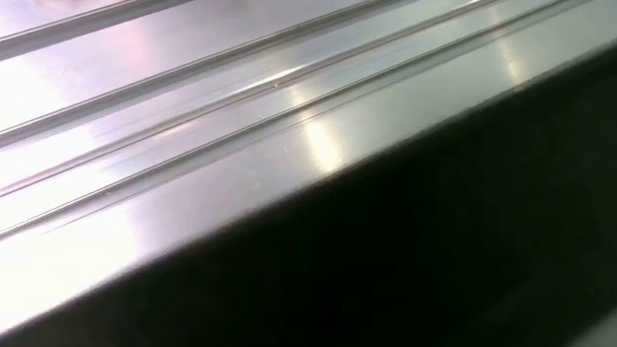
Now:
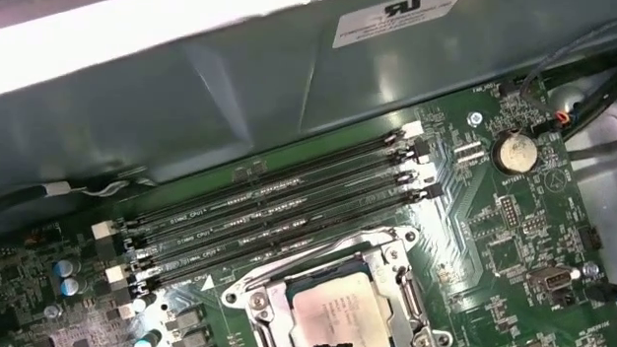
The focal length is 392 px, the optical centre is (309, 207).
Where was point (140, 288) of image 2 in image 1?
out of view
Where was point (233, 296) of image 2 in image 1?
out of view
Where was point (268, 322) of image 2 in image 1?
out of view
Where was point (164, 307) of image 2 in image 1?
out of view
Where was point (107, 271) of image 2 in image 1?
out of view
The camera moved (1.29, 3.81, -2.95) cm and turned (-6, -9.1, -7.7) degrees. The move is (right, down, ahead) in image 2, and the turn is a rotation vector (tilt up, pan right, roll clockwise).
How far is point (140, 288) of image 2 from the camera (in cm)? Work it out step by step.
Same point in image 1: out of view, so can't triangulate
Depth by eye ≈ 17.8 cm
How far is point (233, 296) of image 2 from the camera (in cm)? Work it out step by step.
Same point in image 1: out of view, so can't triangulate
Depth by eye ≈ 19.3 cm
